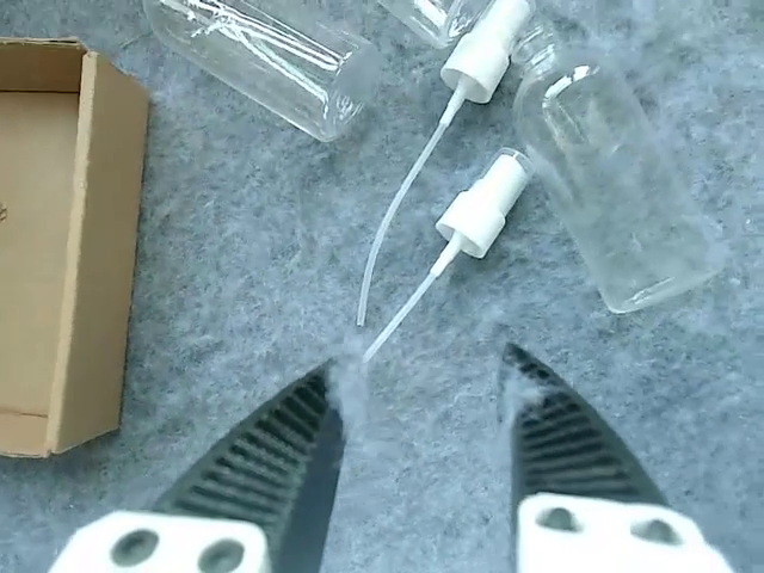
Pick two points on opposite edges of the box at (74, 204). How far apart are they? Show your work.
True size: about 15.8 cm
Endpoints: (74, 41), (74, 447)
Apparent size = 447 - 41 = 406 px
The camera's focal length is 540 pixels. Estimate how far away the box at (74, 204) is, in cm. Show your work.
Distance = focal length * true size / apparent size = 540 * 15.8 / 406 = 21.0 cm
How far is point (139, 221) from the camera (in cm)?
24.4
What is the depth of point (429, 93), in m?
0.229
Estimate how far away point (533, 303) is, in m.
0.220
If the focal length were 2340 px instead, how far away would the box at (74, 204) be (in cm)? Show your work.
Distance = focal length * true size / apparent size = 2340 * 15.8 / 406 = 91.1 cm
